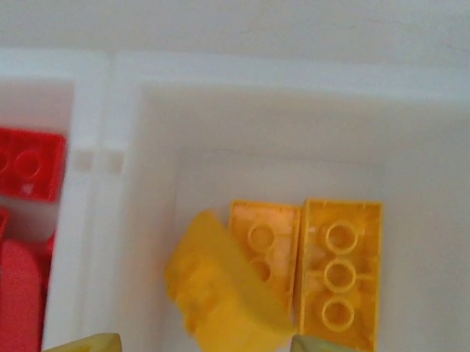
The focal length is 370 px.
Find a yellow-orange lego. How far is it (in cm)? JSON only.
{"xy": [337, 269], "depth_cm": 15.2}
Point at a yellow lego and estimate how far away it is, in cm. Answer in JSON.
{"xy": [238, 323], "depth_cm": 12.4}
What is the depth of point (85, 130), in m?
0.111
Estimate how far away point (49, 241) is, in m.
0.161
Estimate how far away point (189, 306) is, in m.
0.138
